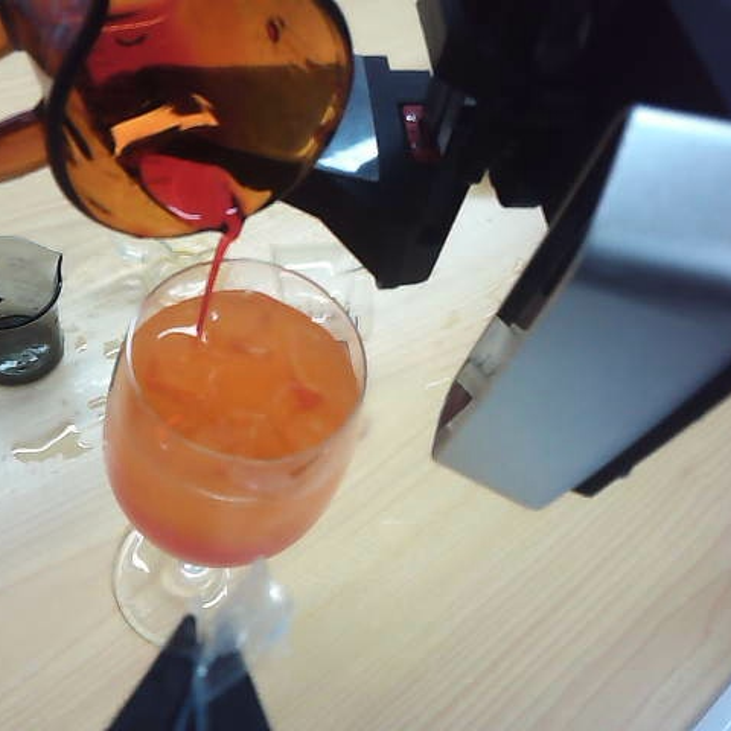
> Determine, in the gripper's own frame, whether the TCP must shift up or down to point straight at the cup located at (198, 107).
up
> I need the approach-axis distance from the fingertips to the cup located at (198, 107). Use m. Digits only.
0.087
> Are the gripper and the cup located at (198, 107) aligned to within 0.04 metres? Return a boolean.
False
